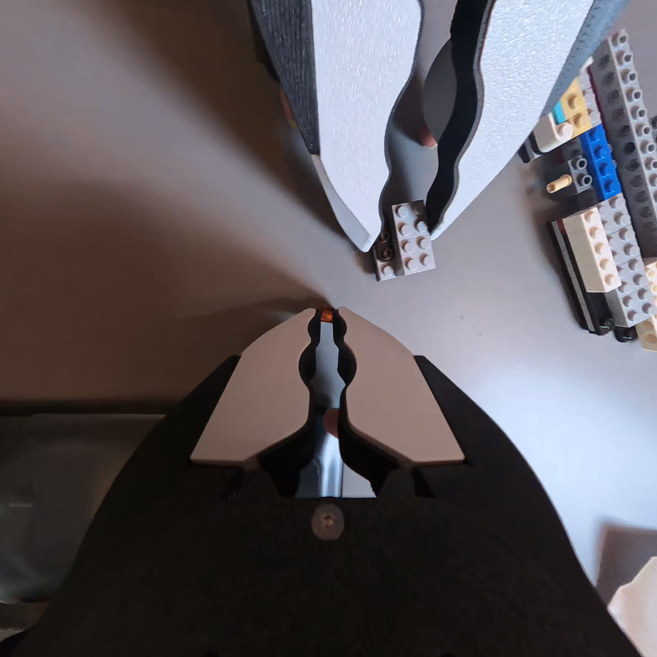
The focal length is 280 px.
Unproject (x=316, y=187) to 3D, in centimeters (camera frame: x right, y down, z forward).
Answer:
(-0.6, -7.1, 13.9)

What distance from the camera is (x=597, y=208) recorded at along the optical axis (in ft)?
0.421

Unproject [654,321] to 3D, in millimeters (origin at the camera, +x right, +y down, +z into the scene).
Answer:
(169, -4, 143)

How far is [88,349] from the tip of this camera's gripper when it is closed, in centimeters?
12.9

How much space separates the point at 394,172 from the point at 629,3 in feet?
0.440

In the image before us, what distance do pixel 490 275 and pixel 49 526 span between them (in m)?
0.270

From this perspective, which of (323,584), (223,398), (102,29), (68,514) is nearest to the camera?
(323,584)

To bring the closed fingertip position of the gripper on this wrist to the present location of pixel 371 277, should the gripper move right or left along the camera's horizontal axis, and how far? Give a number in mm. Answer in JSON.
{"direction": "right", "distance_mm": 23}

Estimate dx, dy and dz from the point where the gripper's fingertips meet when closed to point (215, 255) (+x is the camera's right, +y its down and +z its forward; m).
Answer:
(-0.058, -0.029, -0.002)

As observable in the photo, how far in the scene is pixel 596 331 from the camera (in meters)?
0.149

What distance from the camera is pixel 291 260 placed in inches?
5.69

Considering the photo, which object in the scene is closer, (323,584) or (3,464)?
(323,584)

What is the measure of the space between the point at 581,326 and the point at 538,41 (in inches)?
5.59

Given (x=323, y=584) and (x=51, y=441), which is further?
(x=51, y=441)

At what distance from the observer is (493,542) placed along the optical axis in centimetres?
4.7

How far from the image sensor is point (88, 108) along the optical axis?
13.0 cm

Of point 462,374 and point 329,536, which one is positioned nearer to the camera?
point 329,536

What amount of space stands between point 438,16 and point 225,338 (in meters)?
0.187

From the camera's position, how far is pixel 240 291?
146mm

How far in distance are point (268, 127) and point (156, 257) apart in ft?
0.280

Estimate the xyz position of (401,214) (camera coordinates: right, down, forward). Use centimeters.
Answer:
(3.3, -5.1, 12.4)

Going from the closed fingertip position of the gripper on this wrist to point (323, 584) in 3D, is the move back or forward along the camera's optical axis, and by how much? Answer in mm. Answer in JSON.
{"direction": "back", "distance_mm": 102}

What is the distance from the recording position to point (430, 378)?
0.086m

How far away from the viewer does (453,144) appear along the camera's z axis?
9.7cm

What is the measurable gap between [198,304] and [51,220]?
0.080 meters

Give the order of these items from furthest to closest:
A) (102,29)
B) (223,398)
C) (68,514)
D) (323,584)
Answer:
(68,514) → (102,29) → (223,398) → (323,584)

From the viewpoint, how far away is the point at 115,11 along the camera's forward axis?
0.407ft
